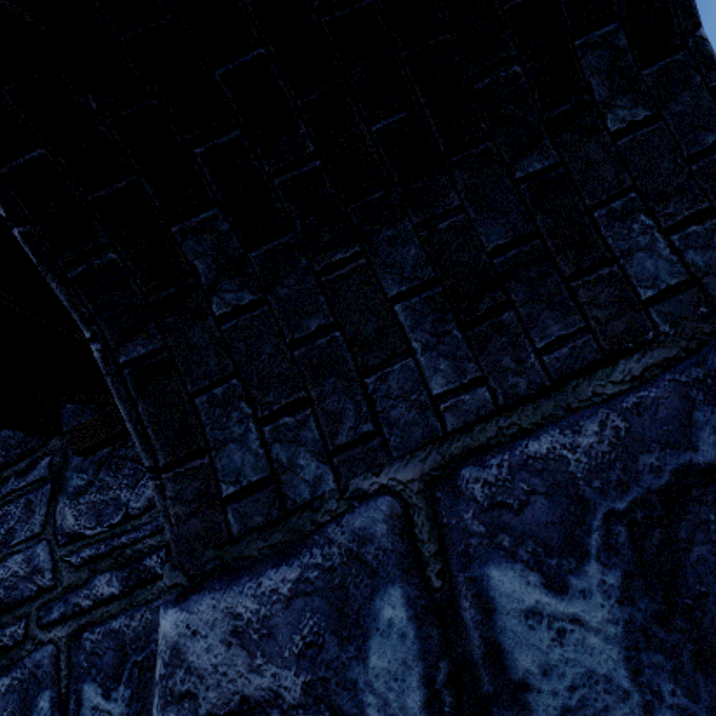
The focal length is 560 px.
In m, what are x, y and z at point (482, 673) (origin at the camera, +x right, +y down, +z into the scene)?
(0.31, 0.74, 1.41)

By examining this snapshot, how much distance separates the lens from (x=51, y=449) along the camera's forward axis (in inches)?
163

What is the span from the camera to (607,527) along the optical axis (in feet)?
4.60

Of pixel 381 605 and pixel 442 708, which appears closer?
pixel 442 708

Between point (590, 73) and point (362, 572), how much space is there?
5.23 feet

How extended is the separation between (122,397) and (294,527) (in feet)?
2.23

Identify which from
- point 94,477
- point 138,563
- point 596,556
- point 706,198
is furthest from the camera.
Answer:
point 94,477

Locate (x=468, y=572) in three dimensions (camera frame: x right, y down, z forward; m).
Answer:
(0.29, 0.54, 1.49)

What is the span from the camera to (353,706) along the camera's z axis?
4.90 ft

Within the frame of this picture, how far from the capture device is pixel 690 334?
1.46m

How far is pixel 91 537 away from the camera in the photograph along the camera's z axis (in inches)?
150

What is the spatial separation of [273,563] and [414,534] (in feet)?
1.32

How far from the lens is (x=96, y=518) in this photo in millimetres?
3843

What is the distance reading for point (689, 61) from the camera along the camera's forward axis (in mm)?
1501

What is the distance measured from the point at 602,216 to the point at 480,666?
126 centimetres

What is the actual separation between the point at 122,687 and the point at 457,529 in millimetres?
2740

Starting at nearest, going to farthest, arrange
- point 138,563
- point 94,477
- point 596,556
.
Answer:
1. point 596,556
2. point 138,563
3. point 94,477

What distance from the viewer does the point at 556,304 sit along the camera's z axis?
1591 mm

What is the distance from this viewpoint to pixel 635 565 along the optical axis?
1358 mm

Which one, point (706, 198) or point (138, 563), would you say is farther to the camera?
point (138, 563)

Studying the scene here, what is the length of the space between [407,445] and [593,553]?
559 millimetres

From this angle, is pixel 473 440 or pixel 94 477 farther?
pixel 94 477

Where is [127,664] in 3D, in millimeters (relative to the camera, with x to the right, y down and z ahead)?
(-1200, 1620, 3475)
